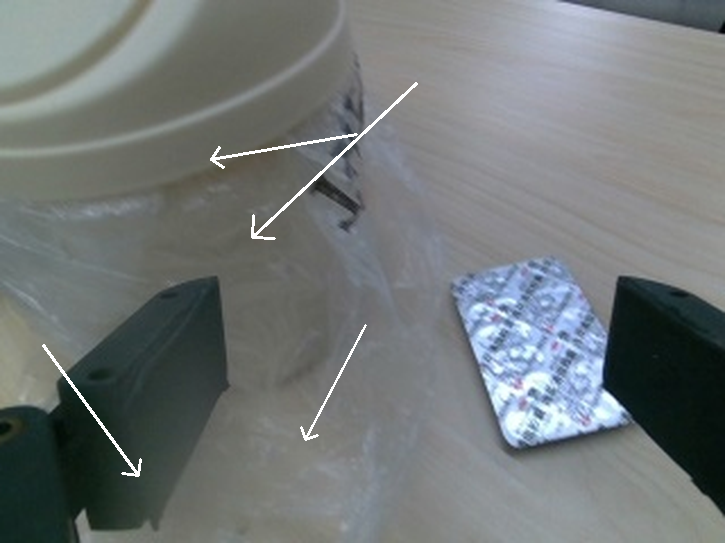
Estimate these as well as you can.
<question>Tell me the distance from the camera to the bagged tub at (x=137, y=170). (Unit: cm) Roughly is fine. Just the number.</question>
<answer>12</answer>
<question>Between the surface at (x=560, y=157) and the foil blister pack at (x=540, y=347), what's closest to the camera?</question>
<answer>foil blister pack at (x=540, y=347)</answer>
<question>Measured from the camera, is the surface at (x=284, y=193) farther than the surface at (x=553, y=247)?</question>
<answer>nope</answer>
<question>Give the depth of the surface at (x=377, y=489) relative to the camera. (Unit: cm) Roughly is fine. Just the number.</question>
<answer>19</answer>
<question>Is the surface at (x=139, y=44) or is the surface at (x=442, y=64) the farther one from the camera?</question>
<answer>surface at (x=442, y=64)</answer>
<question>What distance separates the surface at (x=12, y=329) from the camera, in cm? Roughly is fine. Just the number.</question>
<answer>27</answer>
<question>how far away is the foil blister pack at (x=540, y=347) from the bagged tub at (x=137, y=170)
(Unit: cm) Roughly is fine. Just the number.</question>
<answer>17</answer>
